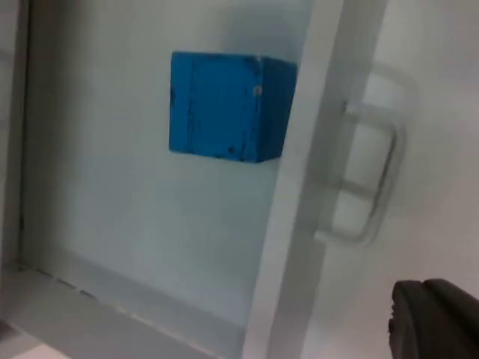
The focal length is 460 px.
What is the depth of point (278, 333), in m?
0.23
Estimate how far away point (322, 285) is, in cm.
26.0
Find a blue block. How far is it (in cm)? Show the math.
Location: (228, 104)
Edges: (224, 158), (235, 53)
Span in the image = √((235 − 224)² + (158 − 53)²) = 106 px
Real span ≈ 4.9 cm
Depth = focal length × real span / span in the image = 460 × 4.9 / 106 = 21.3 cm
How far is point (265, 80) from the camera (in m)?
0.21
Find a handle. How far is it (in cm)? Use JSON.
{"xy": [390, 173], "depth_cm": 23.1}
